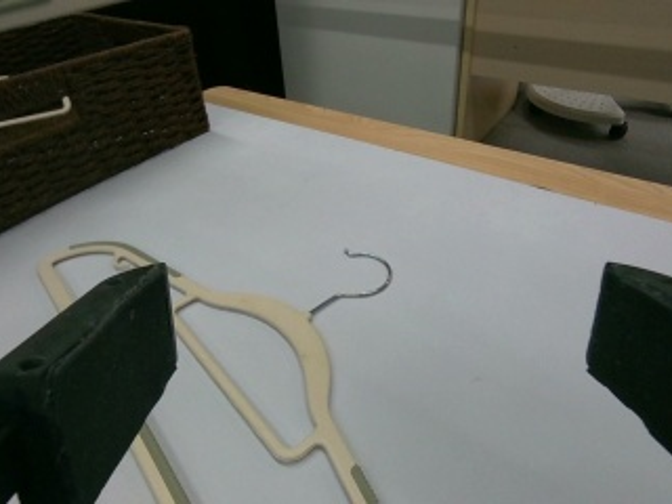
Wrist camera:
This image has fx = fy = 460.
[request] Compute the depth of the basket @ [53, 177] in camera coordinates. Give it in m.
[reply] 0.441m.
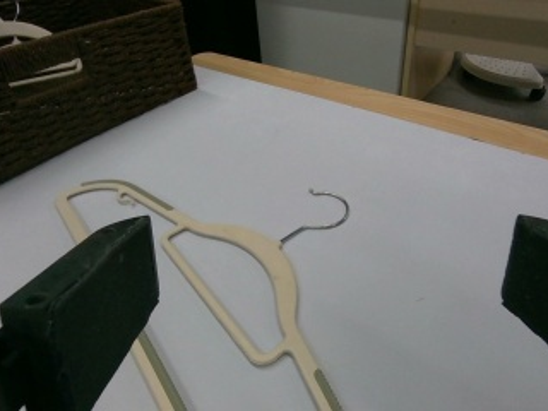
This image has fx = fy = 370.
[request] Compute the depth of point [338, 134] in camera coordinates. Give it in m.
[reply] 0.426m.
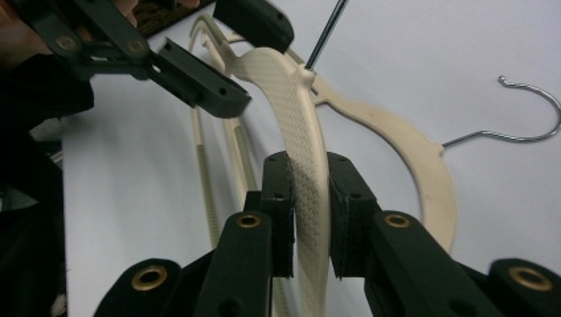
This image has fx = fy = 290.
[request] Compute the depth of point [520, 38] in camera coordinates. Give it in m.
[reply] 0.213m.
